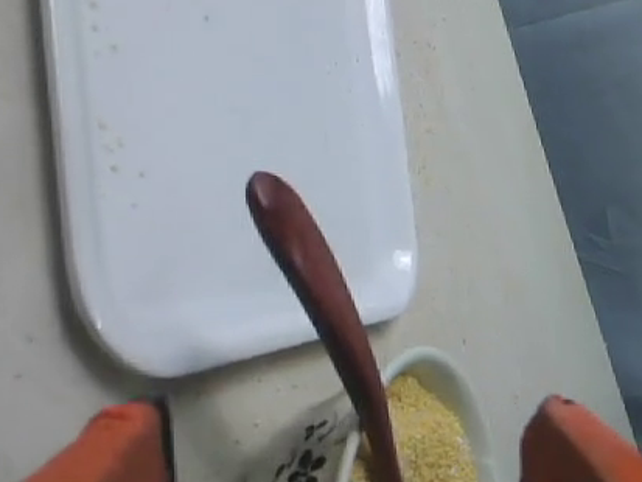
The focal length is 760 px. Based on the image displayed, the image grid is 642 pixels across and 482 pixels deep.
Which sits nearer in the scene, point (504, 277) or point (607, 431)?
point (607, 431)

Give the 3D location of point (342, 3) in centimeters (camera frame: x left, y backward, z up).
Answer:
(-0.9, -32.3, 10.0)

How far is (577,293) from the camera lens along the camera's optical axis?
2.119ft

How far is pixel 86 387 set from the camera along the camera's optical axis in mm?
190

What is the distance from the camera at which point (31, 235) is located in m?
0.18

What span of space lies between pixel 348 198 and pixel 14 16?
6.08 inches

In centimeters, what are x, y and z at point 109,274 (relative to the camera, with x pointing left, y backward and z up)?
(5.3, -19.6, -0.8)

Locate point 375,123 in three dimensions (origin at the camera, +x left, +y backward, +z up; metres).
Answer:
(-0.024, -0.333, 0.051)

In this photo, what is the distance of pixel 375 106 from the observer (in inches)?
13.14

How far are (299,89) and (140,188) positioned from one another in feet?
0.32

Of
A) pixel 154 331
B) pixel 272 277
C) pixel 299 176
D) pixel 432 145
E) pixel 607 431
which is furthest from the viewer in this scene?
pixel 432 145

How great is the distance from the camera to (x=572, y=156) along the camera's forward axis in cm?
72.3

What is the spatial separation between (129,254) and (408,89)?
215 mm

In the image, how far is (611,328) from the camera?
0.83 metres

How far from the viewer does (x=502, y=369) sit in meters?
0.46

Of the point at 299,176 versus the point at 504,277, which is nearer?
the point at 299,176

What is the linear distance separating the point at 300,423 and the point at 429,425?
5.0 cm

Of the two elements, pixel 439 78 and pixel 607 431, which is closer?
pixel 607 431

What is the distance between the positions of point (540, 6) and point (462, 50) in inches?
9.06

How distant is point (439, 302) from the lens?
38.4 centimetres

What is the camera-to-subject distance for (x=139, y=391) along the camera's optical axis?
8.03 inches

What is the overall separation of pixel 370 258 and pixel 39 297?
16.2cm

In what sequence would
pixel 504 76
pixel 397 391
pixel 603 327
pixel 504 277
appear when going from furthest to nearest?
pixel 603 327, pixel 504 76, pixel 504 277, pixel 397 391
